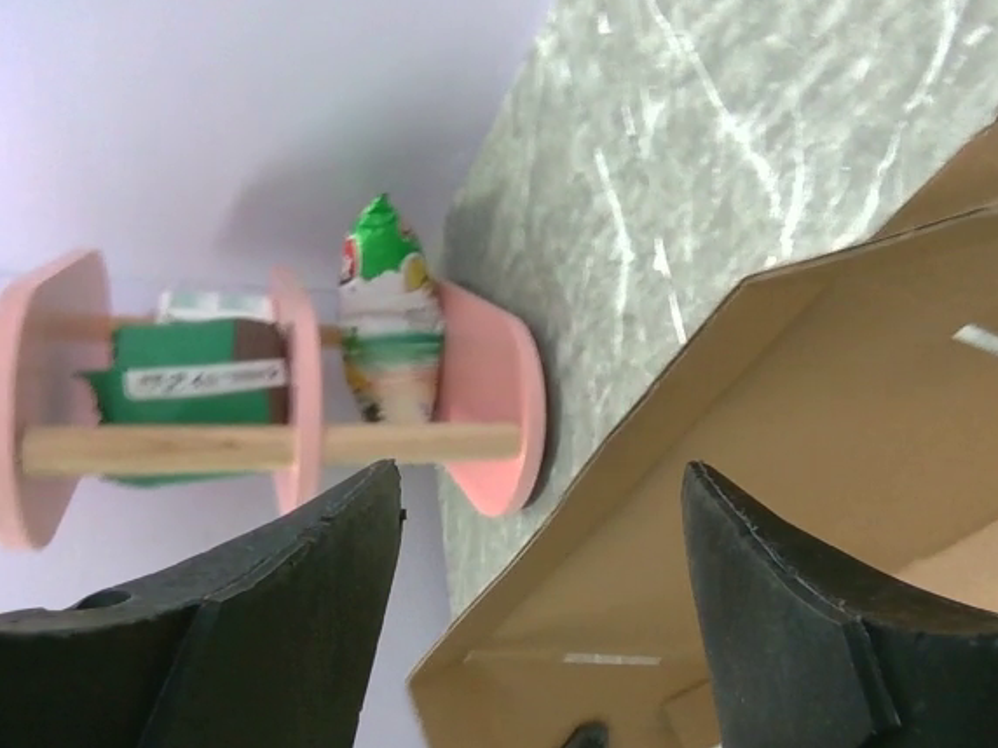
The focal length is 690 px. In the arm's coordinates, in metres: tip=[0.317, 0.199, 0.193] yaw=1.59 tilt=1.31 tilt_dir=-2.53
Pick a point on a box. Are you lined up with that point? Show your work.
Box: at (902, 389)
Going straight down, the gripper lands at: (924, 468)
Error right in the picture ≈ 0.015 m, after correcting for the viewing angle (in raw pixels, the point is left of the landing spot)
Error up in the picture ≈ 0.022 m
Picture right, in the arm's axes = (cos(yaw), sin(yaw)) = (cos(1.59), sin(1.59)) = (-0.019, 1.000)
Picture up, in the arm's axes = (-sin(yaw), cos(yaw)) = (-1.000, -0.019)
Move = error right × picture right + error up × picture up = 0.015 × (-0.019, 1.000) + 0.022 × (-1.000, -0.019) = (-0.022, 0.015) m
Target = tip + move = (0.317, 0.199) + (-0.022, 0.015) = (0.295, 0.214) m
Distance to move = √((-0.022)² + 0.015²) = 0.027 m
Lined up (within 0.02 m)? 0.027 ≥ 0.02, so no
